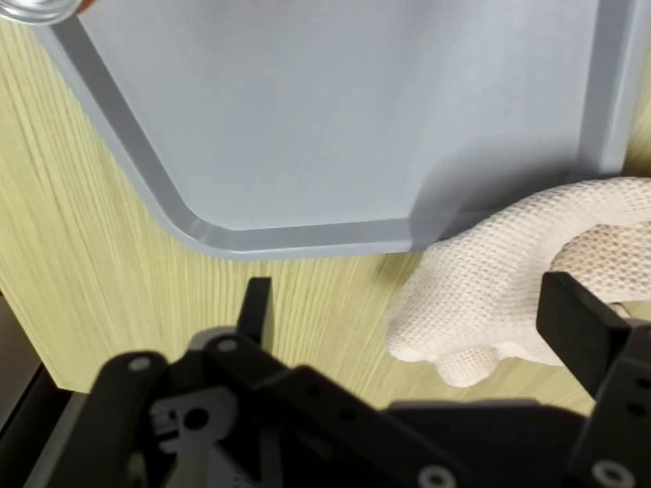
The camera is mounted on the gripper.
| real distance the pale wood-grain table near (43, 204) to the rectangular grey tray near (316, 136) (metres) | 0.243 |
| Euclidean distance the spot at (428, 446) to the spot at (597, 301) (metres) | 0.084 |
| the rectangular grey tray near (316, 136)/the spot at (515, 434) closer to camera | spot at (515, 434) |
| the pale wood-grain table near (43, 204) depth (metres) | 0.397 |
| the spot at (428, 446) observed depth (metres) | 0.075 |
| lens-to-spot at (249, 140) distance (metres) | 0.318 |
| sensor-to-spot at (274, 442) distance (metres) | 0.094 |
